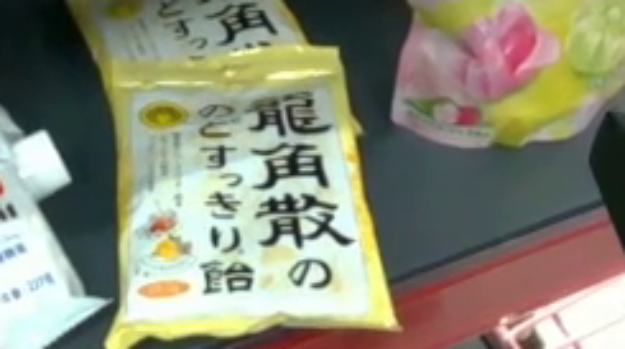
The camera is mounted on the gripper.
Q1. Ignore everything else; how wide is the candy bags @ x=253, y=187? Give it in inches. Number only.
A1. 4.8

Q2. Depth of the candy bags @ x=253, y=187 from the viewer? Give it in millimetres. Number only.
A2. 419

